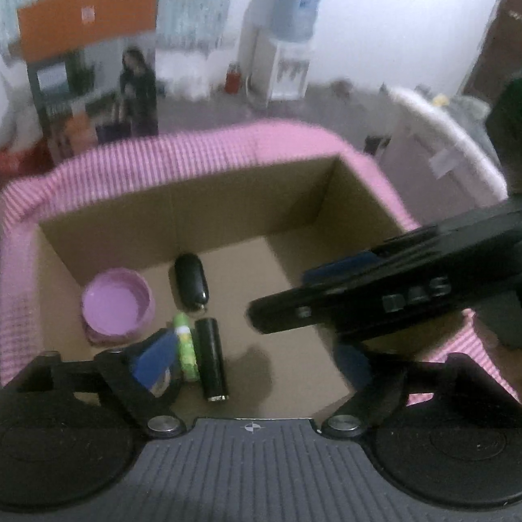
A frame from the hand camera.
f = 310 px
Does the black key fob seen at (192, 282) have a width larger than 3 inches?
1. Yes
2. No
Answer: 2
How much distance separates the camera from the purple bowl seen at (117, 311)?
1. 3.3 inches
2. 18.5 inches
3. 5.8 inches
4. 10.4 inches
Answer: 4
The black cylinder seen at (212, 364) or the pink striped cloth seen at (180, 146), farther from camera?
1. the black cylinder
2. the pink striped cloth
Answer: 2
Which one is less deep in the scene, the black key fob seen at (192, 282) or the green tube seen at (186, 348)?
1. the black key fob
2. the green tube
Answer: 2
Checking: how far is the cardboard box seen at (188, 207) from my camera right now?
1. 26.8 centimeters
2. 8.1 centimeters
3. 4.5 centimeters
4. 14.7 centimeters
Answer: 1
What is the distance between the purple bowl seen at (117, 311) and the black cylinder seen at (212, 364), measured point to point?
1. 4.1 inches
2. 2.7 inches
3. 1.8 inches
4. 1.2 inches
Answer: 1
